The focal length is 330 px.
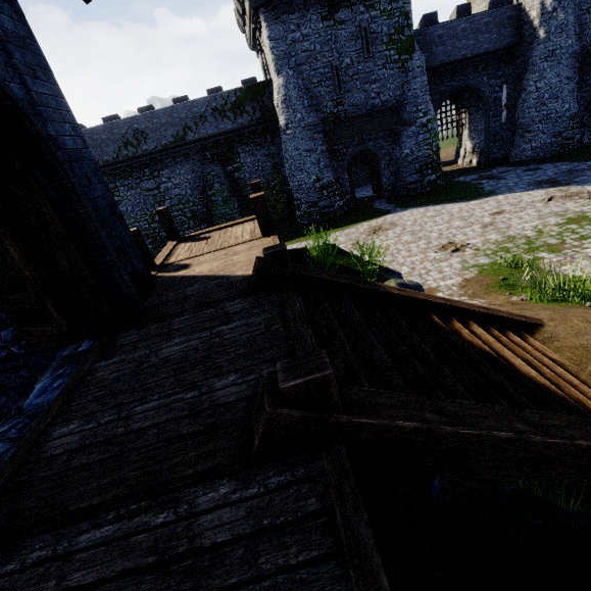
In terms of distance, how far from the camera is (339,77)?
22.2 metres

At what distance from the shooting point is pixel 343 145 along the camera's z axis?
24.2m

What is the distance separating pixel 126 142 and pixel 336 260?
964 inches

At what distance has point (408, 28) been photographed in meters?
21.6

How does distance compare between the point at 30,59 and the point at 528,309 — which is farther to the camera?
the point at 528,309

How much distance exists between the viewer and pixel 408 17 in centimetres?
2139

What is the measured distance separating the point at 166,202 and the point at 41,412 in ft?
86.2

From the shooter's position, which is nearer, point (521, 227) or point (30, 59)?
point (30, 59)

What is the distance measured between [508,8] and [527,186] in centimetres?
1585

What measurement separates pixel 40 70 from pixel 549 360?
8704 mm

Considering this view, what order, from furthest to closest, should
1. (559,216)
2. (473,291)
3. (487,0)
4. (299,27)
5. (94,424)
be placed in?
(487,0) → (299,27) → (559,216) → (473,291) → (94,424)

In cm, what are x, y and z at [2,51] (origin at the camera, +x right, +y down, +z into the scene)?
(-371, -310, 419)

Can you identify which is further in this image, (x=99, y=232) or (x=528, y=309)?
(x=528, y=309)

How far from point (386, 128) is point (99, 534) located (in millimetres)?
26148

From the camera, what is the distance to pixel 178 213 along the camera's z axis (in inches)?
1090

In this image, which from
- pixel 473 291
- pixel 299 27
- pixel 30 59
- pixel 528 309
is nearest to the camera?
pixel 30 59

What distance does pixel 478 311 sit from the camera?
5.80m

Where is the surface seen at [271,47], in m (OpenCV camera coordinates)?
(-1.60, -16.29, 21.25)

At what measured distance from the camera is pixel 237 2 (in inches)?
924

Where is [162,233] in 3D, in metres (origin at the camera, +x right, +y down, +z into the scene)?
(-11.35, -5.38, 28.20)

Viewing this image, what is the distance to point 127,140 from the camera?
24588 millimetres

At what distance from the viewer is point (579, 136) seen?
25.3m

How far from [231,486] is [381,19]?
27944 millimetres
